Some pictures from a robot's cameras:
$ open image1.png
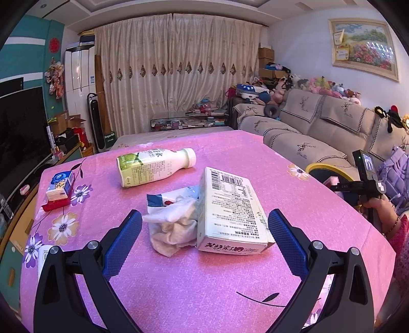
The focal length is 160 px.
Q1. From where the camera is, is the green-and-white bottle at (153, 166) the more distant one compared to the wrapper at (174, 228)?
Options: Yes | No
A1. Yes

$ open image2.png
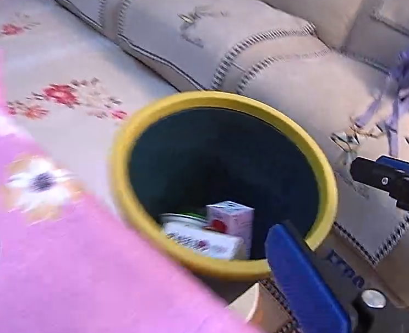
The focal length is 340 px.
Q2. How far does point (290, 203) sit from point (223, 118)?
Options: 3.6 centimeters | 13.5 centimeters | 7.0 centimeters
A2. 13.5 centimeters

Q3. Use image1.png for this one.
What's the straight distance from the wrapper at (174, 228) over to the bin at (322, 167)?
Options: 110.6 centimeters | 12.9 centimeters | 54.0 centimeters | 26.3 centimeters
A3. 54.0 centimeters

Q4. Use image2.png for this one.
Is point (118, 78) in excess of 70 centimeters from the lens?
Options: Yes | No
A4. Yes

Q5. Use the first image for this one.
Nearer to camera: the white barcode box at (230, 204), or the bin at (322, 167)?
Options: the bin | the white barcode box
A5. the white barcode box

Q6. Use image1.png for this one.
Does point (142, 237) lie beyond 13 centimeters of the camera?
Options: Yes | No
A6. Yes

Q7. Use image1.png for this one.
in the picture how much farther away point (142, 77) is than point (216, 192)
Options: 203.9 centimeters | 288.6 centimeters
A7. 203.9 centimeters

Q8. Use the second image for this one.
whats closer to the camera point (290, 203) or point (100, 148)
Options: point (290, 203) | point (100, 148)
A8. point (290, 203)

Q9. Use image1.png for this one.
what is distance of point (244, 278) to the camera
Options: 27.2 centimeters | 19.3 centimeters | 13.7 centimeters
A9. 13.7 centimeters

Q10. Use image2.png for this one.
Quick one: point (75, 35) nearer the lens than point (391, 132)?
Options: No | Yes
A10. No

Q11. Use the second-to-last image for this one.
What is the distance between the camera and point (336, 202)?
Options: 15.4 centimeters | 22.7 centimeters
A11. 22.7 centimeters

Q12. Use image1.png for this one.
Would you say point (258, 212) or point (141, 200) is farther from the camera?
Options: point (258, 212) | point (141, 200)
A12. point (141, 200)

